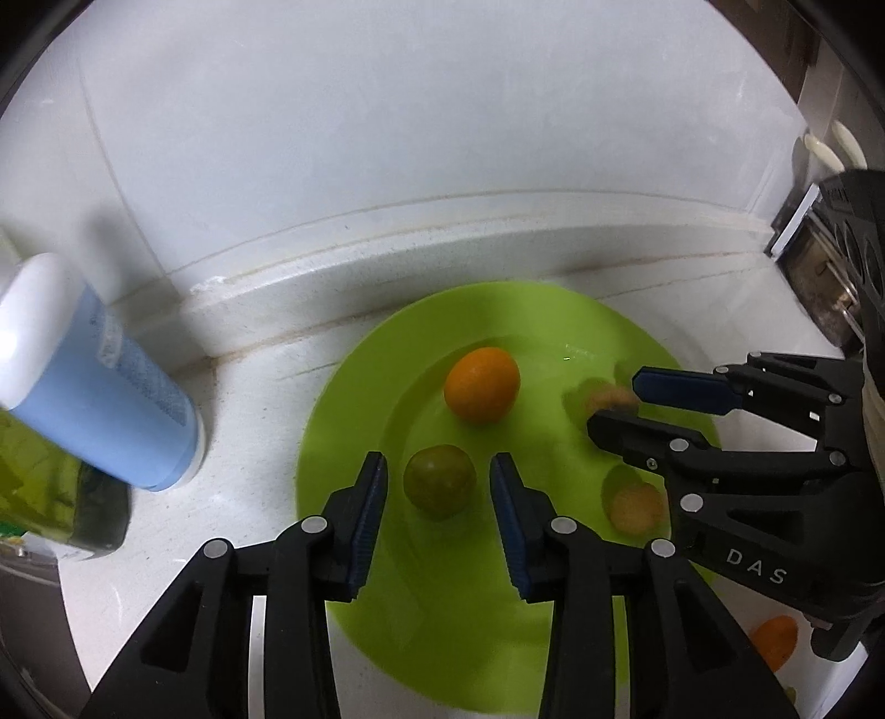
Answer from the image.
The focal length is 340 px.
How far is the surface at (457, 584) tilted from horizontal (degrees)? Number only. 12
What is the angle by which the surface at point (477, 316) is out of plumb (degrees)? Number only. 73
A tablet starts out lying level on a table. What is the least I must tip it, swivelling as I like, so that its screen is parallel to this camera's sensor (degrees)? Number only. 33
